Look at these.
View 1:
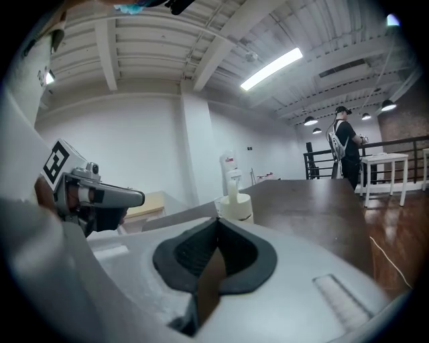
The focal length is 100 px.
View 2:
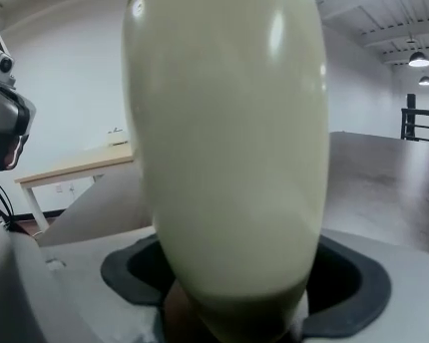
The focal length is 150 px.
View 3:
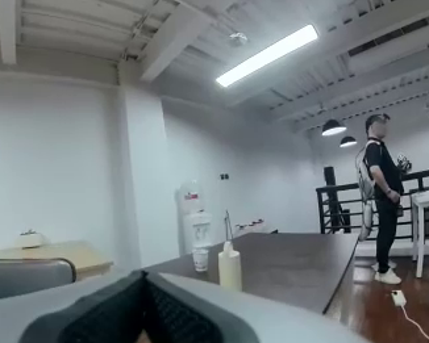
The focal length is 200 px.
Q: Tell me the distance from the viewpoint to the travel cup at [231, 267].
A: 1.6 feet
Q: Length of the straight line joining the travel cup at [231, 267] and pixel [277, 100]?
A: 15.3 feet
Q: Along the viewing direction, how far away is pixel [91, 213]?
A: 5.7 feet
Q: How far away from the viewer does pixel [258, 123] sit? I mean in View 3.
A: 15.0 feet
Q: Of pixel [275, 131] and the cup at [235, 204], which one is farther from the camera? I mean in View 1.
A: pixel [275, 131]
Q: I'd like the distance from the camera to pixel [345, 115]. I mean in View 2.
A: 7.2 feet
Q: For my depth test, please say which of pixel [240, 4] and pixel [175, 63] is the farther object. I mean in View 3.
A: pixel [175, 63]
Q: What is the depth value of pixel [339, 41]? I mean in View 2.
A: 5.4 feet
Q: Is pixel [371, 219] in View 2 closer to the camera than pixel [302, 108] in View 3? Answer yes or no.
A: yes
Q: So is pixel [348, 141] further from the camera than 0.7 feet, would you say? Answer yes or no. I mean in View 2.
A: yes
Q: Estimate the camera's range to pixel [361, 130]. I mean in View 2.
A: 8.0 feet
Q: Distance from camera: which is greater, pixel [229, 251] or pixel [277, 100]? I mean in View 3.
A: pixel [277, 100]
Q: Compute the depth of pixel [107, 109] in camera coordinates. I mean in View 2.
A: 4.6 feet
